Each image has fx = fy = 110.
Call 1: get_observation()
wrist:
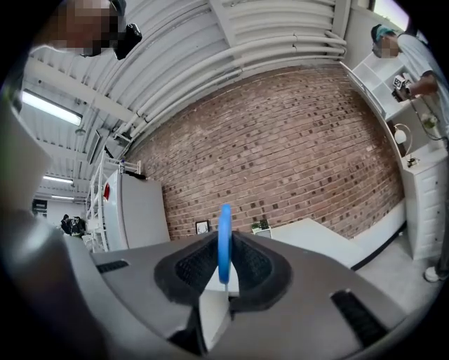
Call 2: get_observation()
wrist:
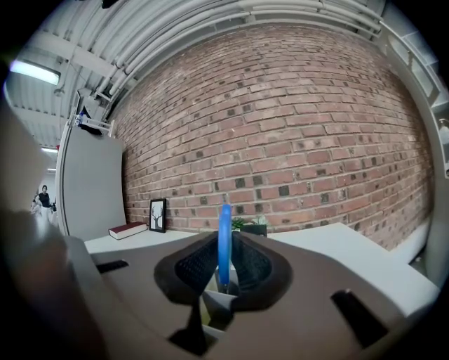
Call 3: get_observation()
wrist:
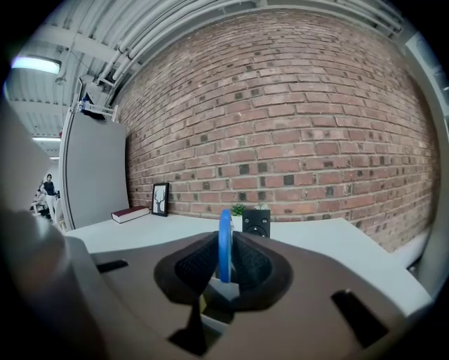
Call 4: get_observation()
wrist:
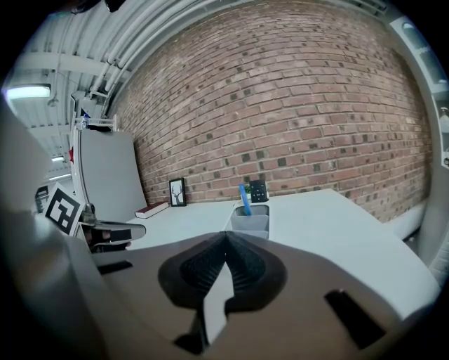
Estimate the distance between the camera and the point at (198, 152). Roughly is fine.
66 cm

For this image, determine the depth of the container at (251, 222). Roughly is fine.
22 cm

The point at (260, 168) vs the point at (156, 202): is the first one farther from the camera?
No

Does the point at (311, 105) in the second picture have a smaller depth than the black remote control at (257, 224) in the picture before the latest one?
No

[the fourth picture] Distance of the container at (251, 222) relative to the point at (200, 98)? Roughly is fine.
75 cm

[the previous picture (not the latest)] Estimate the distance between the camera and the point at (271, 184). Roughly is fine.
42 cm

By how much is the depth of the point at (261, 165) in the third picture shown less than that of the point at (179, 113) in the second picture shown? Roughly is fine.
17 cm

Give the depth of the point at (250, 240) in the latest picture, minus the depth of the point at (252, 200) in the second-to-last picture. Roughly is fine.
-36 cm

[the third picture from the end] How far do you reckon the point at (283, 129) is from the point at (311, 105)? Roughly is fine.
21 cm

